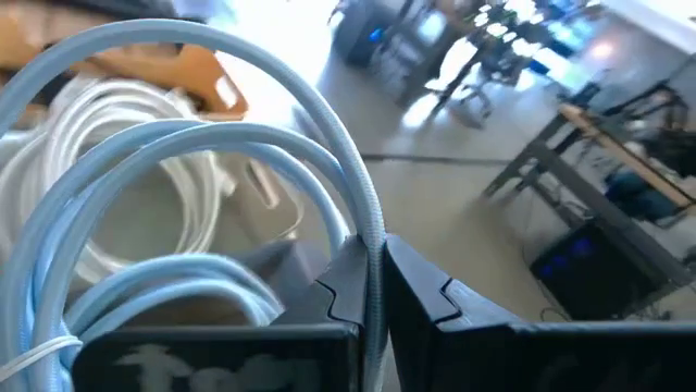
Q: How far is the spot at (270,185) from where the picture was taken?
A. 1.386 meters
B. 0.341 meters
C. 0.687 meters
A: B
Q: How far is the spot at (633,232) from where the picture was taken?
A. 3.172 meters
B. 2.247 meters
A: B
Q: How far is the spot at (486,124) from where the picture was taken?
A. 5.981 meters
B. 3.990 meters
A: B
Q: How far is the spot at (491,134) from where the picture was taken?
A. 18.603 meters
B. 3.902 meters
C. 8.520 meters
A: B
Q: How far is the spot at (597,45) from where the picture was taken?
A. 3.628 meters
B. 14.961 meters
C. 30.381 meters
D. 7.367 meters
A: A
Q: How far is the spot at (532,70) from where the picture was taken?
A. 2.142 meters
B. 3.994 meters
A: B
